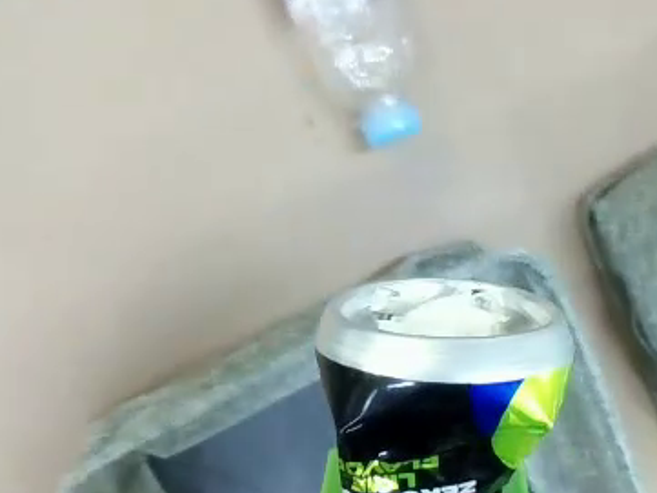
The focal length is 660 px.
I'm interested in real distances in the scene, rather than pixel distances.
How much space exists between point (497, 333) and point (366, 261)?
28.1 cm

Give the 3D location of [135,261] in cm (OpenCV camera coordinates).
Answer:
(-11.2, 0.7, 37.4)

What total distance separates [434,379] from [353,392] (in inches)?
0.56

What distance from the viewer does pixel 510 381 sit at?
0.341ft

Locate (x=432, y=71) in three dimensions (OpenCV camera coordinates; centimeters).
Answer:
(6.3, -11.0, 39.9)

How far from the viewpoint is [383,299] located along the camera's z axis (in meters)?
0.128

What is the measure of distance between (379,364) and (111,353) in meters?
0.299

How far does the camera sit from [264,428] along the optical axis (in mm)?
375

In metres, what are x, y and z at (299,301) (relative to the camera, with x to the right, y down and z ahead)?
(-0.017, 0.032, 0.386)

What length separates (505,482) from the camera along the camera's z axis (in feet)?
0.361

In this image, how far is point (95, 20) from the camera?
373 mm

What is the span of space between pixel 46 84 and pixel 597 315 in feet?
1.247

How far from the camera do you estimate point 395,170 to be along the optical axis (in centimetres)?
39.5

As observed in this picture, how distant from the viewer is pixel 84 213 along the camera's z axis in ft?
1.216

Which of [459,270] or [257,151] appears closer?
[459,270]

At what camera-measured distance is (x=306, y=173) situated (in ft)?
1.273

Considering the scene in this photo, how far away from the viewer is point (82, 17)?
0.372 m

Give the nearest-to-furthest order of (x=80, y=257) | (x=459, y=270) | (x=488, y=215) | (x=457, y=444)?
(x=457, y=444), (x=459, y=270), (x=80, y=257), (x=488, y=215)

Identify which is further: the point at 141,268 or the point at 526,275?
the point at 141,268

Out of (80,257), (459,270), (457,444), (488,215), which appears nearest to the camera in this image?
(457,444)

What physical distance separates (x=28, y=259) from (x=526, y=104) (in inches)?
12.70

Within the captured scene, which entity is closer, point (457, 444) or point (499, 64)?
point (457, 444)
